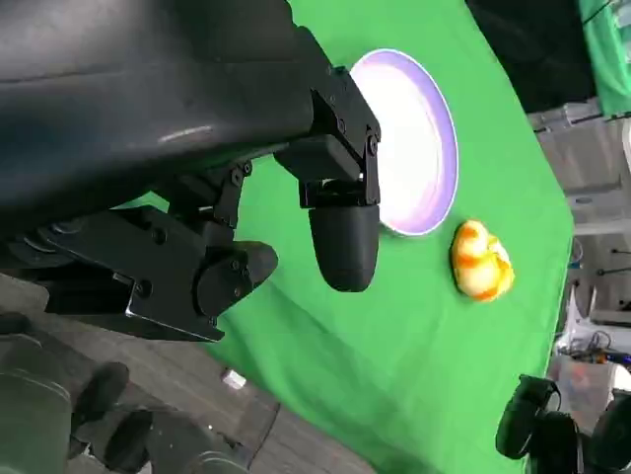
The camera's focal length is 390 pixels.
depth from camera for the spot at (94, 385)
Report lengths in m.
0.862
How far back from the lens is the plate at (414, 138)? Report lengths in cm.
45.2
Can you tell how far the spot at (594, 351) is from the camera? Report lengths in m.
2.265
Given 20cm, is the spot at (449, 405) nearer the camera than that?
nope
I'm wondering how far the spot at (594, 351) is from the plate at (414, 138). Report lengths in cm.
248.1
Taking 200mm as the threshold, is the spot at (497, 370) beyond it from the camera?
yep
